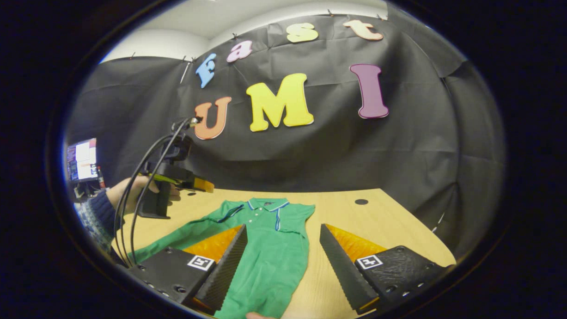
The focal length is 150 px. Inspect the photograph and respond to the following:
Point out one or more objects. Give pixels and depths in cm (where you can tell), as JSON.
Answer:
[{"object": "monitor", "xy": [82, 160]}, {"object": "shirt", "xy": [268, 255], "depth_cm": 27.5}, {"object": "sleeve", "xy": [180, 236], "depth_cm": 30.7}, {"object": "table", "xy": [393, 223], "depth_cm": 31.3}]

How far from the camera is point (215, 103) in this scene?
83.7 cm

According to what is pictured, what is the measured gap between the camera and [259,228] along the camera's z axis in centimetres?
39.2

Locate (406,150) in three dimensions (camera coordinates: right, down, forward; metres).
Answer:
(0.540, -0.046, 0.482)

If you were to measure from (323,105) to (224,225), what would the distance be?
2.168 feet

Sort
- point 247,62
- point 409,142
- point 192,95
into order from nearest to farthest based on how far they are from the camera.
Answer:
point 409,142
point 247,62
point 192,95

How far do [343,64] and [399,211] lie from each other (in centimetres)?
75.2

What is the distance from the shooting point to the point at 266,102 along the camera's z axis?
70.7cm

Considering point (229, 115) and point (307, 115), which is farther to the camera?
point (229, 115)

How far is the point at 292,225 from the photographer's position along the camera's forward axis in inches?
15.50

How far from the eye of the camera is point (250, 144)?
76.1 cm

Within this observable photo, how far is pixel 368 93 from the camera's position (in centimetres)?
50.6

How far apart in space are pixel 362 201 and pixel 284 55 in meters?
0.925

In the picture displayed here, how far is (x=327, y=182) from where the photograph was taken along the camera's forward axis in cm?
67.4

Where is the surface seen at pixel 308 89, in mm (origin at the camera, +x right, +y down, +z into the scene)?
(119, -372, 616)

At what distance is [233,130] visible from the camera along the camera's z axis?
0.789 m

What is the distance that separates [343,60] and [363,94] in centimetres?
24.6

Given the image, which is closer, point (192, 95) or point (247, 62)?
point (247, 62)
